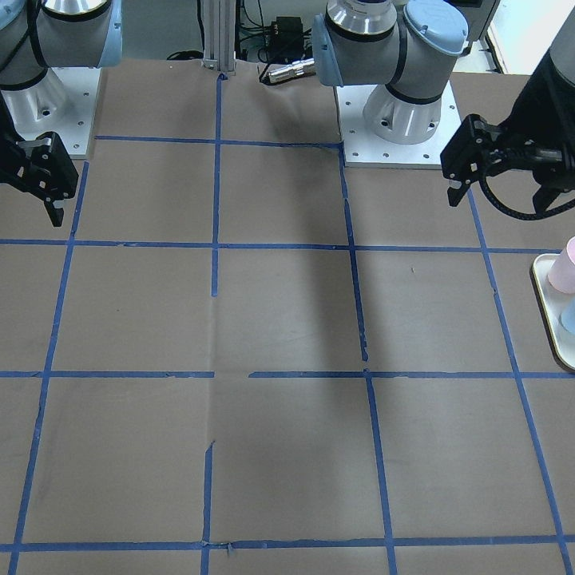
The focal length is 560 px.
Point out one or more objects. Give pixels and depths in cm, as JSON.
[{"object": "aluminium frame post", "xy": [220, 29], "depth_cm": 110.8}]
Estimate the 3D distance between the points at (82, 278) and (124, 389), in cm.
21.5
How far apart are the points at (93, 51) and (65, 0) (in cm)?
8.8
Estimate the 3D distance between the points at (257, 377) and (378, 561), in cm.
30.1
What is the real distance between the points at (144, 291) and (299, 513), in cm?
42.1
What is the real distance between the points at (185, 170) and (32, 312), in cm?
37.8
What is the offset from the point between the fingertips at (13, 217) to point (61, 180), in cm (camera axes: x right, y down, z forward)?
7.1, -2.6, -6.2
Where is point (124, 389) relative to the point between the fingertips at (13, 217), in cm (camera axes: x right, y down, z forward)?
5.0, 22.2, 26.7
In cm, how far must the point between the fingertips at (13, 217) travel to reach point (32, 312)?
36.2
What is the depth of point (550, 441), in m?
0.828
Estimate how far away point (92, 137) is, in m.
1.076
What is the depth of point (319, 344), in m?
0.882
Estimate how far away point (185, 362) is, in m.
0.861
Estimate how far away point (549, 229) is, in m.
1.024
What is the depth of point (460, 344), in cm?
89.9
